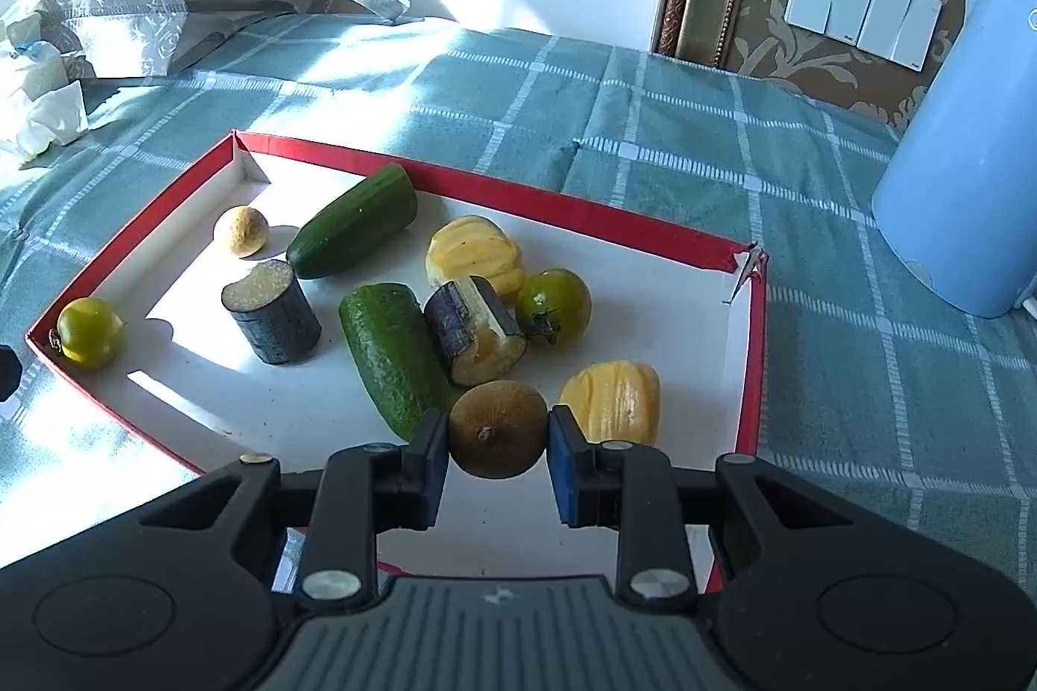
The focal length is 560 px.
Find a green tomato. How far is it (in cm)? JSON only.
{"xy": [553, 306], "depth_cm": 23.4}
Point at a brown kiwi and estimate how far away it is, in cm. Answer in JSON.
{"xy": [499, 421], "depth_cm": 13.5}
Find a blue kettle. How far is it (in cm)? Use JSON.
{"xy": [948, 225], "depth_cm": 27.9}
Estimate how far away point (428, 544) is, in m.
0.191
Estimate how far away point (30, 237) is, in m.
0.294
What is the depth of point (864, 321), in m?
0.278
